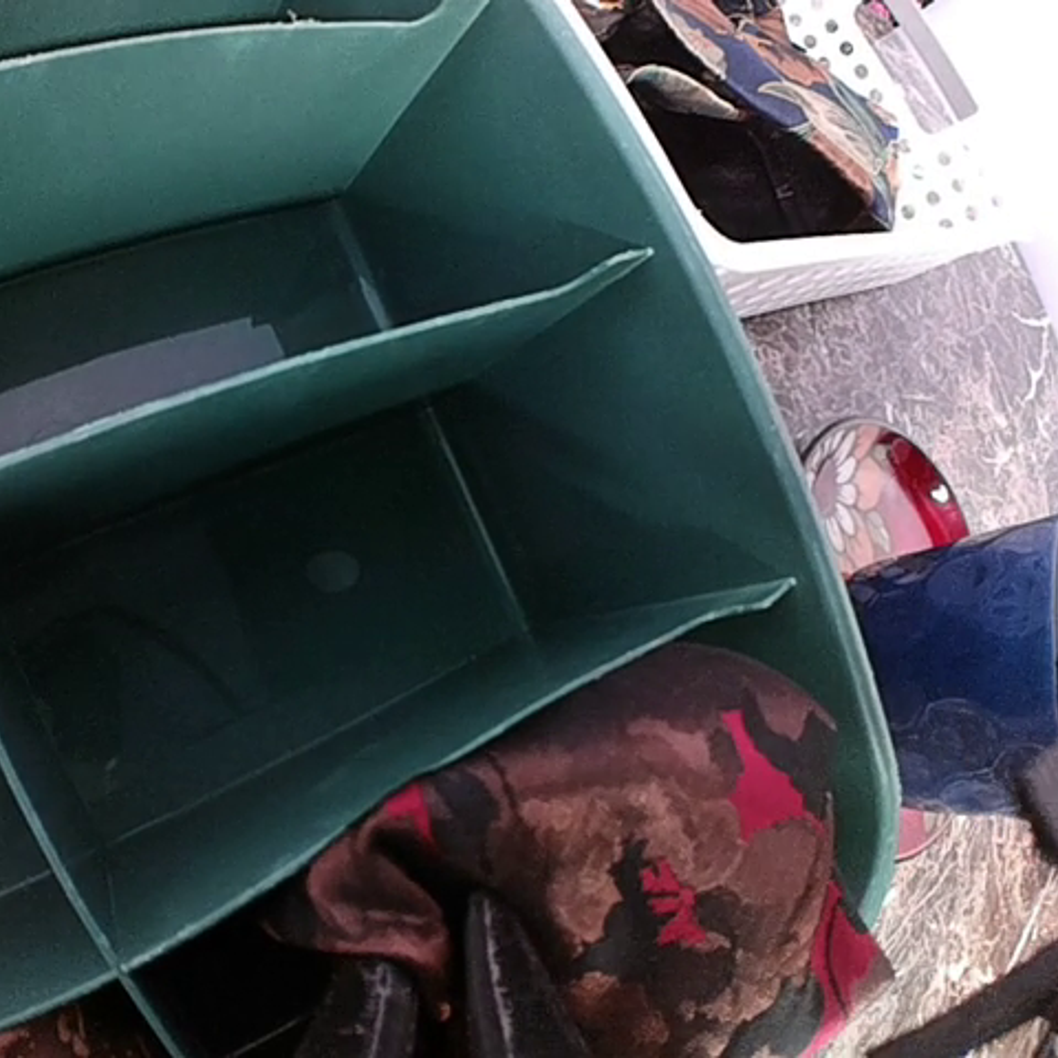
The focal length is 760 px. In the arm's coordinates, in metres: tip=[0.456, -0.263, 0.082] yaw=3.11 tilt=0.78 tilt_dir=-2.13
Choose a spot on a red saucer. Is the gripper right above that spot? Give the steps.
Red saucer: pixel (884, 501)
Going straight down, the gripper lands at: (440, 933)
Gap right in the image ≈ 0.220 m
Gap up in the image ≈ 0.099 m
Image right, in the arm's axes = (cos(yaw), sin(yaw)) = (cos(3.11), sin(3.11)) = (-1.000, 0.032)
Image up, in the arm's axes = (-sin(yaw), cos(yaw)) = (-0.032, -1.000)
Move = gap right × image right + gap up × image up = 0.220 × (-1.000, 0.032) + 0.099 × (-0.032, -1.000) = (-0.223, -0.092) m
New position = tip + move = (0.456, -0.263) + (-0.223, -0.092) = (0.233, -0.355) m
Length of the move = √((-0.223)² + (-0.092)²) = 0.241 m
Lined up (within 0.02 m)? 0.241 ≥ 0.02, so no
